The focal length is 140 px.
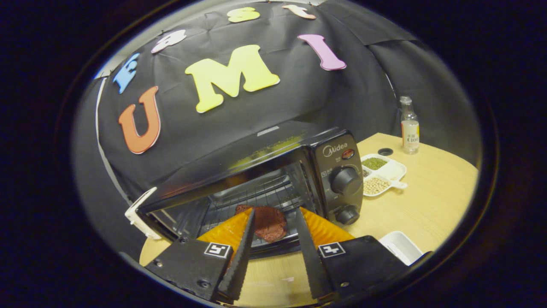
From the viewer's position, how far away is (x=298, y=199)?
0.833 ft

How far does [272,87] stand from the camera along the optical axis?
46.9cm

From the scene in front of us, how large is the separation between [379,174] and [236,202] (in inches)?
14.22

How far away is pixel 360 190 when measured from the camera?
0.473ft

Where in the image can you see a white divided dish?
(395, 171)

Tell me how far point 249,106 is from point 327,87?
35.0 centimetres

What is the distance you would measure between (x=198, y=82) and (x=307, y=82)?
44.7cm

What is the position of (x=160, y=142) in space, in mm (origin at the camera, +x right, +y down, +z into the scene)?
(-488, -67, 412)

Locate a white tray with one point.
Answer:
(401, 245)

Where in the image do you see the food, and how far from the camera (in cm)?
(268, 222), 18.9 cm

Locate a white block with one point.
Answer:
[134, 213]

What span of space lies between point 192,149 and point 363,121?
2.618 ft

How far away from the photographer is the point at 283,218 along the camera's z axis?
0.627 ft

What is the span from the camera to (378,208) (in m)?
0.196

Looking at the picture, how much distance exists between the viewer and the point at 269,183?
1.156 ft

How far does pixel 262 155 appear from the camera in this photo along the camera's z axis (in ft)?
0.447

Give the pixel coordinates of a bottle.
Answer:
[410,126]

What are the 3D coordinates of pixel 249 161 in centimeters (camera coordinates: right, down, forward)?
(-2.7, 0.5, 13.4)

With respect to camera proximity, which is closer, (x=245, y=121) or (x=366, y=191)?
(x=366, y=191)

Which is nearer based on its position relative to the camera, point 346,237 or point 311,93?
point 346,237

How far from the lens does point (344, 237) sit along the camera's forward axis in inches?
2.93

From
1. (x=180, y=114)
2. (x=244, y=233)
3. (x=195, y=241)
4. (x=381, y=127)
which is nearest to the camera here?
(x=195, y=241)

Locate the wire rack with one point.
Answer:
(257, 197)
